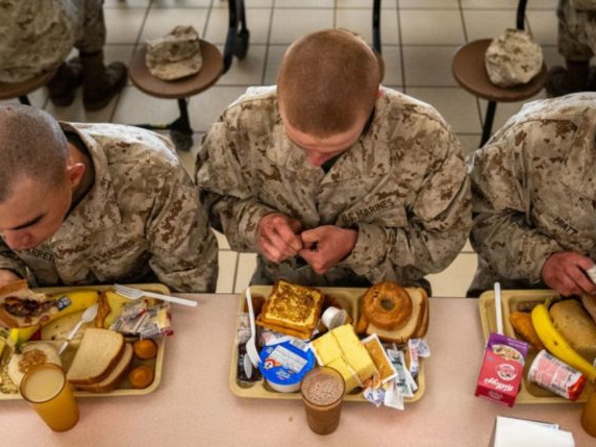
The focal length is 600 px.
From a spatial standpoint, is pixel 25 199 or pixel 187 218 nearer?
pixel 25 199

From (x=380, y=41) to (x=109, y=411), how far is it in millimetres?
3693

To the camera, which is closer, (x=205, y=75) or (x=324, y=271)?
(x=324, y=271)

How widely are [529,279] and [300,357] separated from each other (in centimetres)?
87

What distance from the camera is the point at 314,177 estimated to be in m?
1.87

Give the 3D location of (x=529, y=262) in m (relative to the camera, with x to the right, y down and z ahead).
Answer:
(0.75, 0.12, 1.91)

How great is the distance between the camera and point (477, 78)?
3257 millimetres

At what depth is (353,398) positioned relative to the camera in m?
1.58

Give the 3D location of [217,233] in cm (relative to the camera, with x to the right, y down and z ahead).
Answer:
(-47, 6, 358)

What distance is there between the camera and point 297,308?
5.68ft

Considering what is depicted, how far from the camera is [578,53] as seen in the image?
148 inches

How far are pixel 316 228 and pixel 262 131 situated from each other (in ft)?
1.12

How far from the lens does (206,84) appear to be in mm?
3461

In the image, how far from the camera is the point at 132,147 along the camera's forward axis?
191cm

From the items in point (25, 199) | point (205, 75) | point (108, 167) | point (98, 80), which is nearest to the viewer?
point (25, 199)

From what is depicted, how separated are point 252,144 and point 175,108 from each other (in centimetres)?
257

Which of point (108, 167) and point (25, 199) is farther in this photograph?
point (108, 167)

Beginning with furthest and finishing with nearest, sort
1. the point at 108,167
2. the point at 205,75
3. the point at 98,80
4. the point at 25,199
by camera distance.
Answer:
the point at 98,80 → the point at 205,75 → the point at 108,167 → the point at 25,199

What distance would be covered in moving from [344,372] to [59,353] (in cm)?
81

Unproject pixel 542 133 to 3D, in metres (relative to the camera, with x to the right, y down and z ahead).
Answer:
(0.74, -0.27, 1.81)

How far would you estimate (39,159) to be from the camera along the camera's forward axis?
157cm

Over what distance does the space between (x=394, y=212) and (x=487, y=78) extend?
1.68 m

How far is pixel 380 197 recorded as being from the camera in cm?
190
